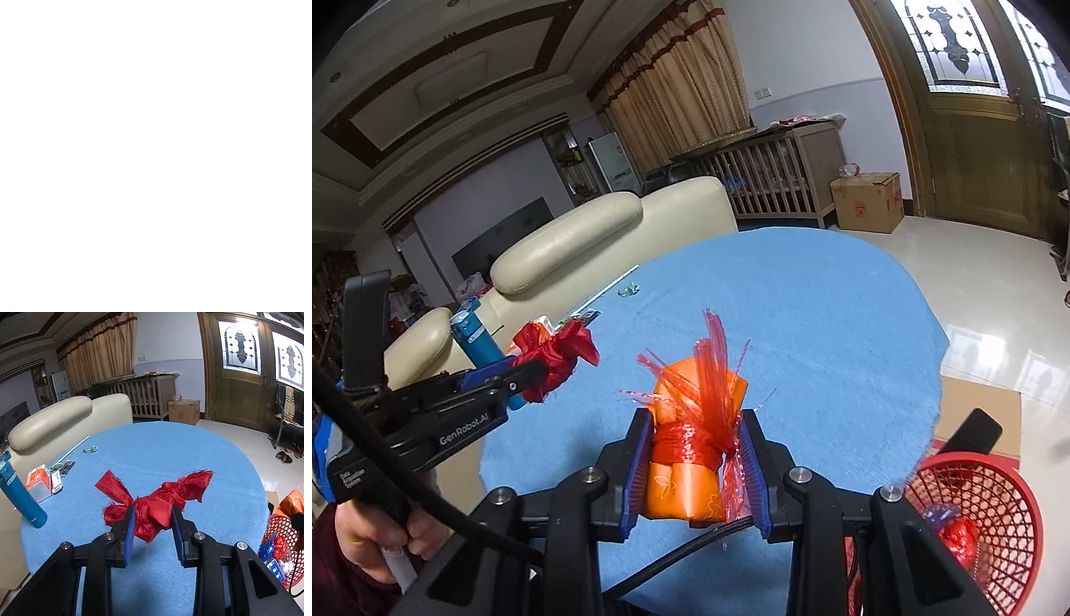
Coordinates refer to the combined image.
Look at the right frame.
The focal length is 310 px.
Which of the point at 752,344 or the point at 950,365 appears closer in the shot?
the point at 752,344

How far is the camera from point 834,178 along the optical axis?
6.736 feet

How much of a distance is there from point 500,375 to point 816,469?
26.0cm

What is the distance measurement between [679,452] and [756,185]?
2485mm

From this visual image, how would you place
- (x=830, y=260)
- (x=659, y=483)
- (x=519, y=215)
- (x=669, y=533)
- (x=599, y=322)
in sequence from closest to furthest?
(x=659, y=483)
(x=669, y=533)
(x=830, y=260)
(x=599, y=322)
(x=519, y=215)

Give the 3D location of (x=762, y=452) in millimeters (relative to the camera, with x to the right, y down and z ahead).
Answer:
(21, 42, 82)

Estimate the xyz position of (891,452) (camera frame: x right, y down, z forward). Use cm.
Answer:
(18.2, 12.5, 21.0)

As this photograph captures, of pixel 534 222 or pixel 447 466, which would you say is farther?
pixel 534 222

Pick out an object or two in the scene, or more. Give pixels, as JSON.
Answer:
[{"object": "red plastic mesh basket", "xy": [986, 504]}]

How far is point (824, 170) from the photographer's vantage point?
1.972 m

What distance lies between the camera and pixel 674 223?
104.8cm

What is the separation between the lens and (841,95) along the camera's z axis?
1.795 meters

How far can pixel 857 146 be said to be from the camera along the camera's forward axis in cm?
199.9

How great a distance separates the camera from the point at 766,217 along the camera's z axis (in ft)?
7.945

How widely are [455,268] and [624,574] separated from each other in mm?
4716

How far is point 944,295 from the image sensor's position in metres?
1.154

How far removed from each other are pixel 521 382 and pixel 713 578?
0.720 ft

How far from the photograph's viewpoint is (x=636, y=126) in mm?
3767
